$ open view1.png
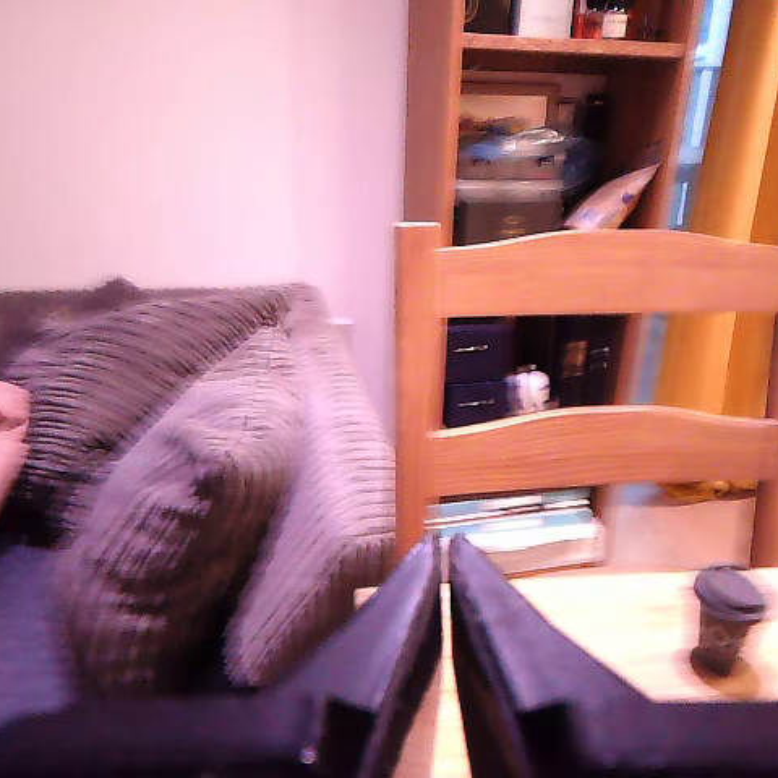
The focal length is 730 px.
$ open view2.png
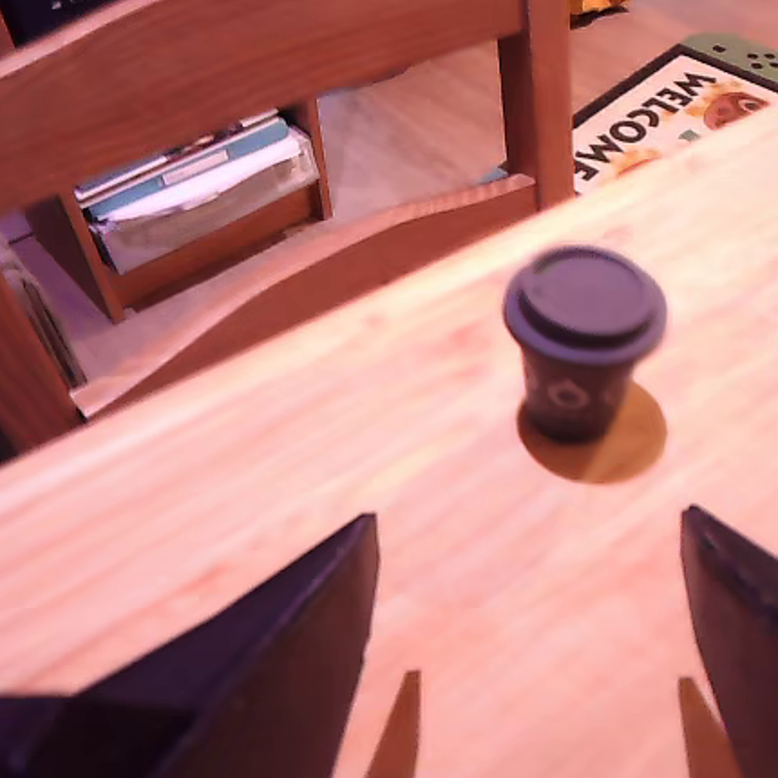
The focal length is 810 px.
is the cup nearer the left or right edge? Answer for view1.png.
right
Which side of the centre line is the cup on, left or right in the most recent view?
right
